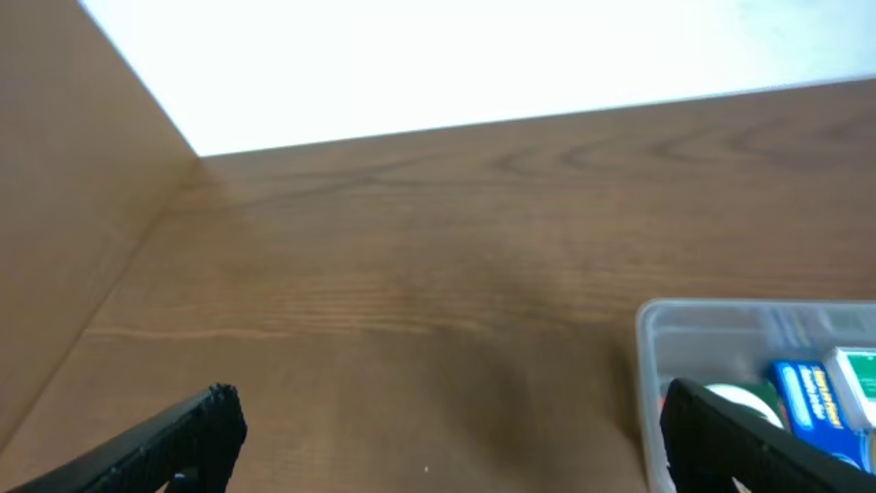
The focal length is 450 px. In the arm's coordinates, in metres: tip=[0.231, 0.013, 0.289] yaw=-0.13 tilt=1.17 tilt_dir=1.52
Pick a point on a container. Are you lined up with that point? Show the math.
Container: pixel (709, 340)
Spot straight below the gripper: below the image
Gap right in the image ~ 0.165 m
Gap up in the image ~ 0.131 m
Image right, in the arm's axes = (cos(yaw), sin(yaw)) = (cos(-0.13), sin(-0.13)) = (0.992, -0.130)
Image up, in the arm's axes = (-sin(yaw), cos(yaw)) = (0.130, 0.992)
Move = gap right * image right + gap up * image up = 0.165 * (0.992, -0.130) + 0.131 * (0.130, 0.992) = (0.181, 0.109) m
New position = tip + move = (0.231, 0.013) + (0.181, 0.109) = (0.412, 0.122) m
Length of the move = sqrt(0.181**2 + 0.109**2) = 0.211 m
Lined up (within 0.02 m)? 0.211 >= 0.02, so no
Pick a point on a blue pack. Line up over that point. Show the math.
Blue pack: pixel (816, 418)
Spot straight below the gripper: below the image
Gap right in the image ~ 0.222 m
Gap up in the image ~ 0.076 m
Image right, in the arm's axes = (cos(yaw), sin(yaw)) = (cos(-0.13), sin(-0.13)) = (0.992, -0.130)
Image up, in the arm's axes = (-sin(yaw), cos(yaw)) = (0.130, 0.992)
Move = gap right * image right + gap up * image up = 0.222 * (0.992, -0.130) + 0.076 * (0.130, 0.992) = (0.230, 0.047) m
New position = tip + move = (0.231, 0.013) + (0.230, 0.047) = (0.461, 0.060) m
Length of the move = sqrt(0.230**2 + 0.047**2) = 0.235 m
Lined up to begin with (within 0.02 m)? 0.235 >= 0.02, so no
